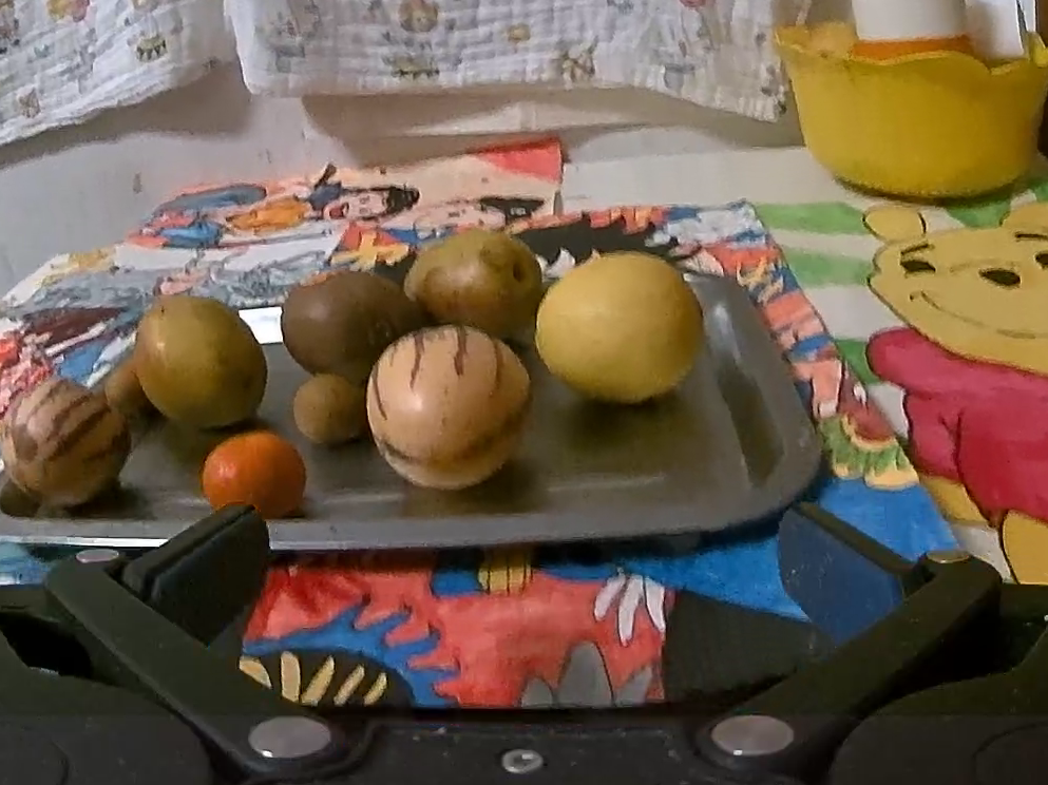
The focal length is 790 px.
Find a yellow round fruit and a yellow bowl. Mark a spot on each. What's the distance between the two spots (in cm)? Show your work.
Yellow round fruit: at (617, 324), depth ≈ 27.0 cm
Yellow bowl: at (916, 116), depth ≈ 41.6 cm
Gap across the image ≈ 23.5 cm
Depth gap = 41.6 − 27.0 = 14.6 cm
Straight-line distance = √(gap across the image² + depth gap²) = √(23.5² + 14.6²) = 27.7 cm
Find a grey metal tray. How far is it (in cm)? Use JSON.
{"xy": [747, 438], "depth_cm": 25.4}
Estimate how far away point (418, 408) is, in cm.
23.4
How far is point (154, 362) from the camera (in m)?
0.295
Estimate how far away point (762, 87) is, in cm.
57.8
